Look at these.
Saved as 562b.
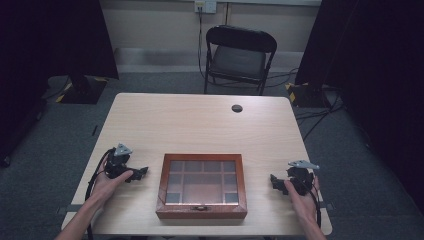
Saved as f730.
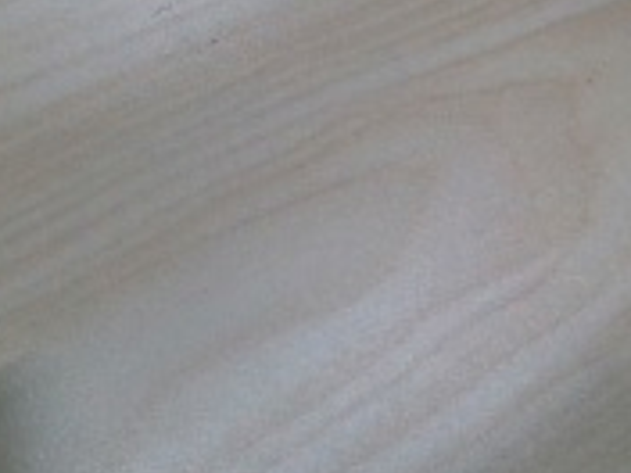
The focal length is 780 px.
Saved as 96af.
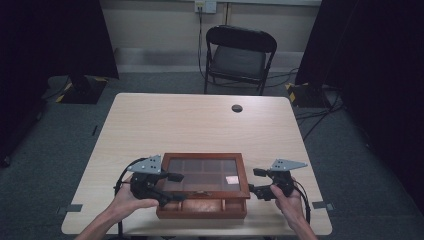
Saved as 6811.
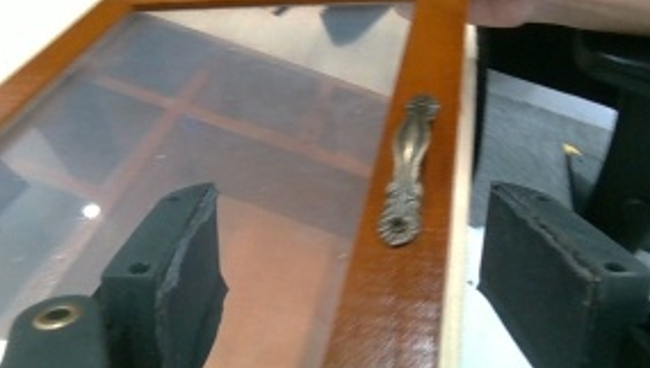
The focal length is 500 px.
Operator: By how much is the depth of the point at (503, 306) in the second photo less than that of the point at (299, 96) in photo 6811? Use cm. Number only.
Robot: 9.4
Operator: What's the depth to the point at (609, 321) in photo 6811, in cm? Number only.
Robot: 7.2
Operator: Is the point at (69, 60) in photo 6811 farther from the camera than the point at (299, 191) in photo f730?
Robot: yes
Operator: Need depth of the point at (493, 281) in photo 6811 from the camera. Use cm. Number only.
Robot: 10.4
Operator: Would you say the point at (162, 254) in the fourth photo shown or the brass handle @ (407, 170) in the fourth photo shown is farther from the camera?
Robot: brass handle @ (407, 170) in the fourth photo shown
